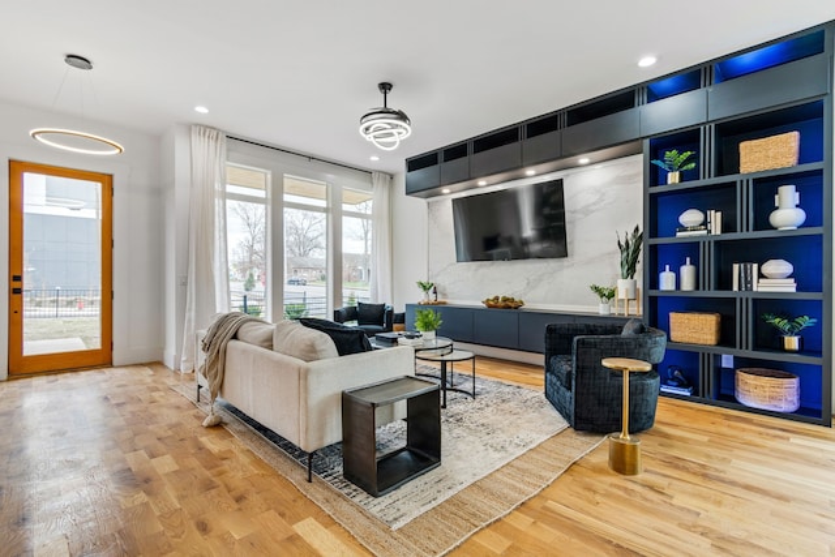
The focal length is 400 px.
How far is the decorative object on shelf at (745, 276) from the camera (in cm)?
350.4
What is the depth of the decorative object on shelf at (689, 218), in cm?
383.0
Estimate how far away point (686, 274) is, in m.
3.832
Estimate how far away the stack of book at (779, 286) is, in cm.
335.2
